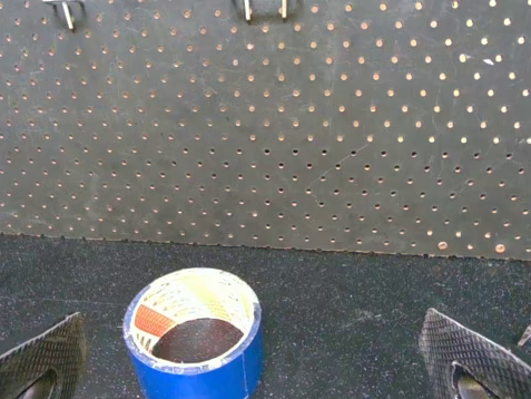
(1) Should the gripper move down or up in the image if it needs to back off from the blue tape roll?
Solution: up
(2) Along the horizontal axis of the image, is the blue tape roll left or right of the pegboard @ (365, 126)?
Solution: left
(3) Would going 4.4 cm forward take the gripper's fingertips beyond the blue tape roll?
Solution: No
